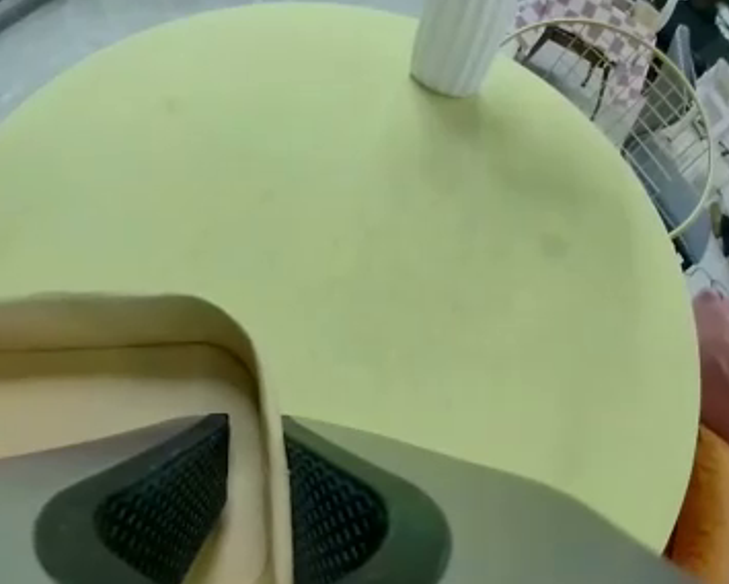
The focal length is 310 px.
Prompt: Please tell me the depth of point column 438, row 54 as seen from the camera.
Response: Approximately 20.0 cm

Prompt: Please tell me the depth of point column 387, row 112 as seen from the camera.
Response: Approximately 20.4 cm

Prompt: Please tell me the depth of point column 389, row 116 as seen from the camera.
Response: Approximately 20.2 cm

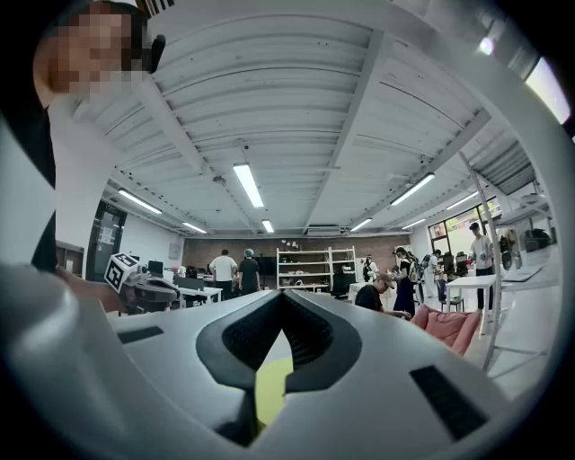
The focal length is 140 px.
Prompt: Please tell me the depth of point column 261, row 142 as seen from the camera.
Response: Approximately 167.5 cm

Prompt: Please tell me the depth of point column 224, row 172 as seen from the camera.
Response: Approximately 220.9 cm

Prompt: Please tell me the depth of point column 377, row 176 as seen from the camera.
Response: Approximately 230.6 cm

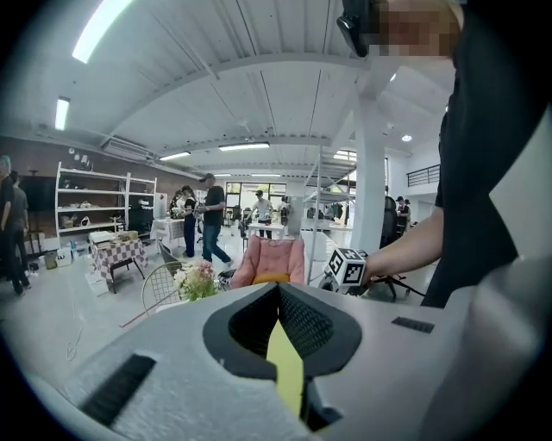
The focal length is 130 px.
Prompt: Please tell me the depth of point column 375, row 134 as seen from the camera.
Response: Approximately 108.9 cm

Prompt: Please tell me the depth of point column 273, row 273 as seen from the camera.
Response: Approximately 124.0 cm

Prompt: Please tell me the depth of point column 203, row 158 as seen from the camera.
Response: Approximately 415.8 cm

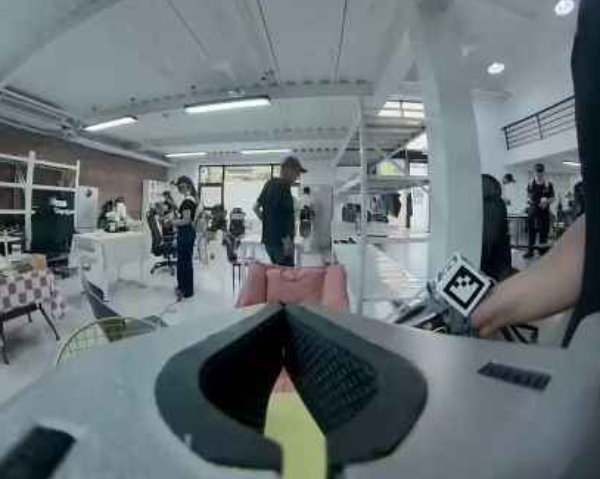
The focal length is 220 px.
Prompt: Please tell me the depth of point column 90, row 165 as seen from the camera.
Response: Approximately 336.6 cm

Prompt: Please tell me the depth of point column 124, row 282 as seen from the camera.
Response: Approximately 292.1 cm

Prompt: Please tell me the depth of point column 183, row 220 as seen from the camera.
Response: Approximately 265.4 cm

